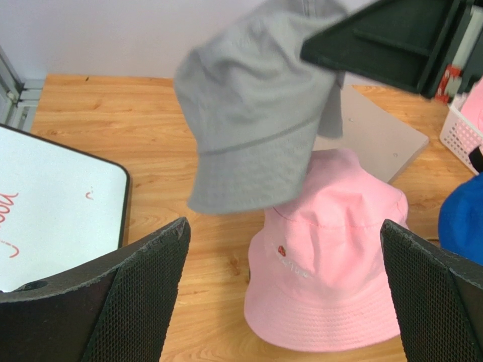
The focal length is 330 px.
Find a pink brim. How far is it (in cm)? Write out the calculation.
Pixel: (300, 327)
Endpoints: (249, 283), (391, 337)
Apparent span = √((391 - 249)² + (337 - 283)²) = 152 px
Actual span ≈ 18.0 cm
Depth = focal length · actual span / apparent span = 330 · 18.0 / 152 = 39.1 cm
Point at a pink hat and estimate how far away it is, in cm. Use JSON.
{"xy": [318, 304], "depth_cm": 35.2}
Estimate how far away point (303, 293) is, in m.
0.354
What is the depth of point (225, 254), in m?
0.507
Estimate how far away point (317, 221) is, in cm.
31.3
